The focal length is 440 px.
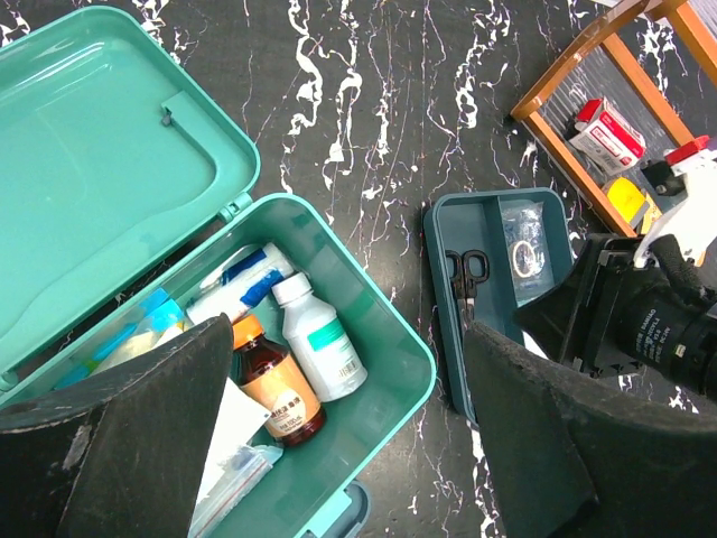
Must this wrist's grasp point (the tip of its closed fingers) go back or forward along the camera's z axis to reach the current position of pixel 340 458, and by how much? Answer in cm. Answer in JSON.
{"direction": "forward", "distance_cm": 12.4}

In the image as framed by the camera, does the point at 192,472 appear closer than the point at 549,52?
Yes

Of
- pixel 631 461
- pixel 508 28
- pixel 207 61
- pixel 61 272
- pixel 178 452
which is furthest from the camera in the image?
pixel 508 28

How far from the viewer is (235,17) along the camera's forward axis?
1.262 ft

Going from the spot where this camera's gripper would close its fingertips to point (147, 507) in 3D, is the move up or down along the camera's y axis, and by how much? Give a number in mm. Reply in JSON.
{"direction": "down", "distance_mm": 30}

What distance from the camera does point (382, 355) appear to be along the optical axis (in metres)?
0.32

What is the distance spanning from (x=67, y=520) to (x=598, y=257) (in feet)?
1.01

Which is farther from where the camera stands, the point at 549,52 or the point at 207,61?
the point at 549,52

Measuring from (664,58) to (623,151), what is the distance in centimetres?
21.4

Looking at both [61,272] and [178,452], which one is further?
[61,272]

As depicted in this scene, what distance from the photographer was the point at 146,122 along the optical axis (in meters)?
0.28

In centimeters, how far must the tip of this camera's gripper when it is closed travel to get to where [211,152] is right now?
17.0

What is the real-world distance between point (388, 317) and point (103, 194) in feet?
0.62

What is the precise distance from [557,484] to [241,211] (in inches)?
7.95

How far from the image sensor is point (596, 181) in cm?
50.4

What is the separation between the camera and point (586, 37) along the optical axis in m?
0.47

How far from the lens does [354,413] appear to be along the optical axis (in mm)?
313

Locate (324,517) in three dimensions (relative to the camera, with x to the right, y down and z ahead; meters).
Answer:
(-0.015, 0.135, 0.241)

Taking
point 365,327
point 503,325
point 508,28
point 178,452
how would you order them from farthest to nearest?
point 508,28 → point 503,325 → point 365,327 → point 178,452

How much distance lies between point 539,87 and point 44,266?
471 millimetres

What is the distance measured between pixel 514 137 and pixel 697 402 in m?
0.39

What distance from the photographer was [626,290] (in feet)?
0.91

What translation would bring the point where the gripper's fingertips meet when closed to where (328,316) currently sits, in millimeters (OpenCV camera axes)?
(-15, 15, 187)

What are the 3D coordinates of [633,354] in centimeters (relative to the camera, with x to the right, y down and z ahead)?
(18.3, 5.4, 28.2)

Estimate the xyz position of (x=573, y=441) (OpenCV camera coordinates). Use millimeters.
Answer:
(38, 29, 74)

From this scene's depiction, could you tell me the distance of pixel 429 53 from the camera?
0.45 m

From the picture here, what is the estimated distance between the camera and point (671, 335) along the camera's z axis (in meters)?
0.25
